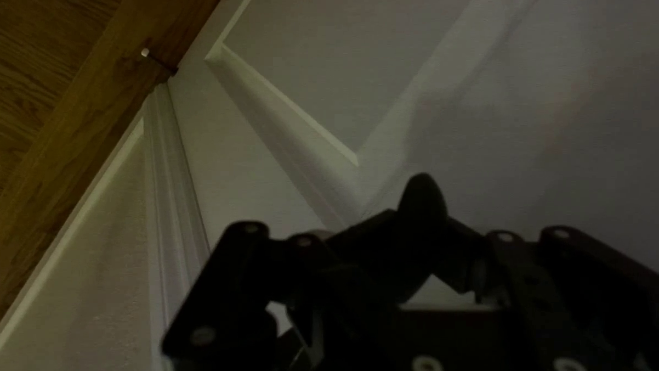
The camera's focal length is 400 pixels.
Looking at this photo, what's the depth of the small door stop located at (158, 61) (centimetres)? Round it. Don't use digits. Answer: eighty-eight centimetres
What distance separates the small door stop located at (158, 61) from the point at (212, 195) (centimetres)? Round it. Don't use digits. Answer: sixty centimetres
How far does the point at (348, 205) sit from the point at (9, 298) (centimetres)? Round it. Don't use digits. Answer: one hundred fifteen centimetres
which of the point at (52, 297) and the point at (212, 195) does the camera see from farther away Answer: the point at (52, 297)
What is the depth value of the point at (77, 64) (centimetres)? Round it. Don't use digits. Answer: eighty-six centimetres
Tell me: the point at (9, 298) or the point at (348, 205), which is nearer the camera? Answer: the point at (348, 205)
